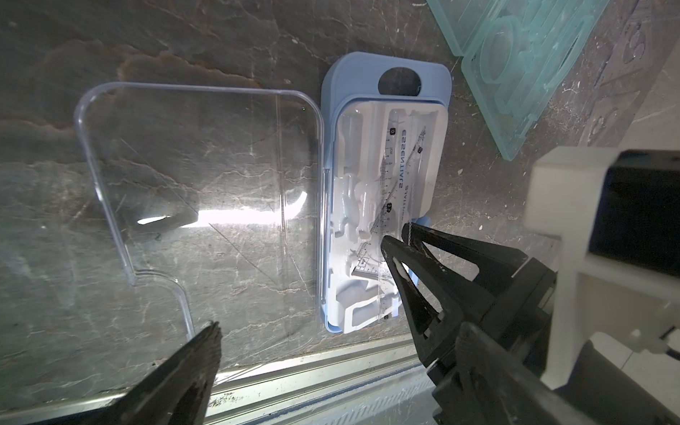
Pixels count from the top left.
**Is the spot at pixel <299, 280> nearer the camera than the spot at pixel <444, 223>, or is it the reverse? Tell me briefly.**
the spot at pixel <299, 280>

**Is the spot at pixel <470, 127> nearer the camera than the spot at pixel <226, 94>, or is it the reverse? Tell me briefly.**
the spot at pixel <226, 94>

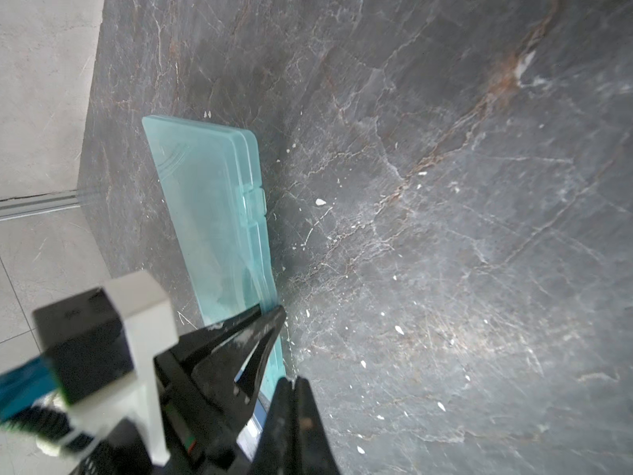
**Is the spot at pixel <498, 144> nearer the camera than the spot at pixel <290, 452>, or is it the reverse? Tell me briefly.**
the spot at pixel <290, 452>

**Is the spot at pixel <158, 266> nearer the camera than the spot at pixel <348, 33>, or is it the reverse? Tell me briefly.**
the spot at pixel <348, 33>

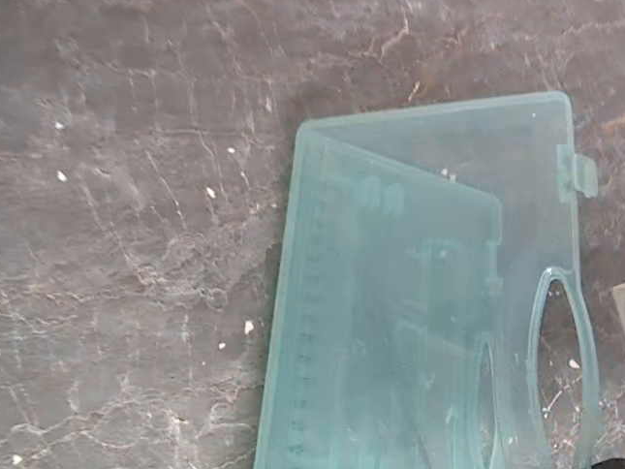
**Is the spot at pixel <270, 454> nearer the camera than the spot at pixel <473, 345>, or is it the reverse? Tell me briefly.**
the spot at pixel <270, 454>

**Is the spot at pixel <41, 467> nearer the camera than the spot at pixel <441, 314>, or is it the reverse? Tell me briefly.**
the spot at pixel <41, 467>

